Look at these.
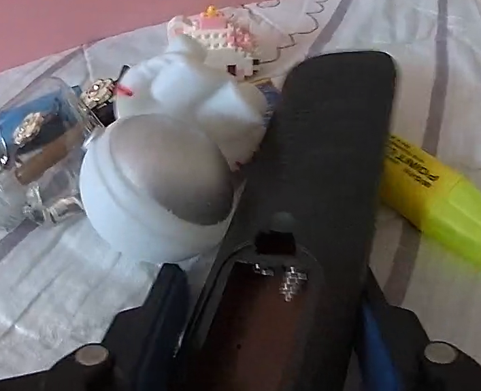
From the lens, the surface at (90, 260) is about 12.9 cm away.
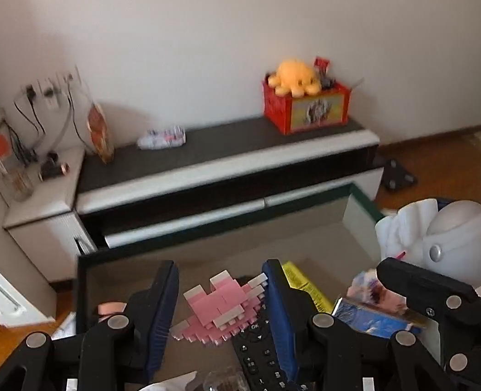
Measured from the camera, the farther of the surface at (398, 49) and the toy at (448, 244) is the surface at (398, 49).
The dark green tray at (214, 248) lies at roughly 26.0 cm from the camera.
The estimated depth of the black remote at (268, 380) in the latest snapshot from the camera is 17.1 cm.
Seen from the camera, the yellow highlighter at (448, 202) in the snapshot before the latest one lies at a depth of 12.5 cm.
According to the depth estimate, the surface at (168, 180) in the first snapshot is 10.6 cm from the camera.
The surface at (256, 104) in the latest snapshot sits 120.4 cm from the camera.
